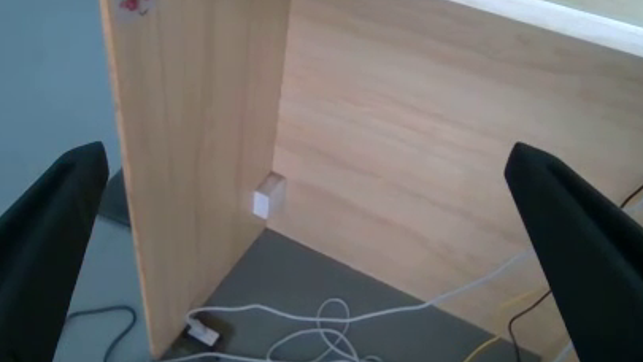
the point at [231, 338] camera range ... 3.8 feet
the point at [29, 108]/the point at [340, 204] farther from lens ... the point at [29, 108]
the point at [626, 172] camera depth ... 3.0 feet
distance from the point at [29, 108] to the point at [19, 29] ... 1.5 feet
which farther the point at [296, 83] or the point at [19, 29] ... the point at [19, 29]
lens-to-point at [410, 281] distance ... 4.2 feet
